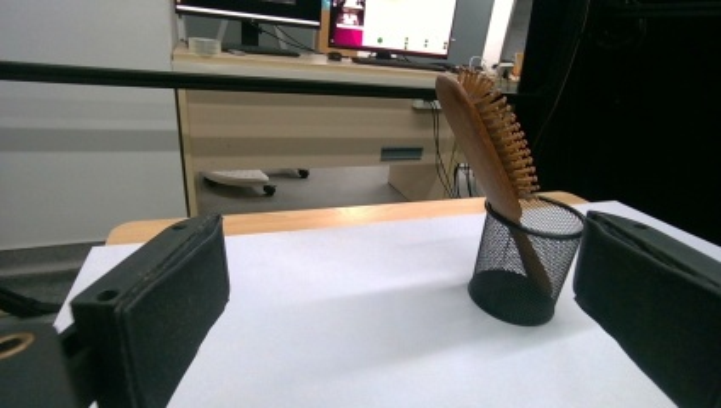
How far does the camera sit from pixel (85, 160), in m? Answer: 1.229 m
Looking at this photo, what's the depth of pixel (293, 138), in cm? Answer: 149.5 cm
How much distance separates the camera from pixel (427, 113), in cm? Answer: 165.4 cm
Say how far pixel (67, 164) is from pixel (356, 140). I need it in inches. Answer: 40.9 in
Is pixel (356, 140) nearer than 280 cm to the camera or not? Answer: Yes
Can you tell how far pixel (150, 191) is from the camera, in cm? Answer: 134.2 cm
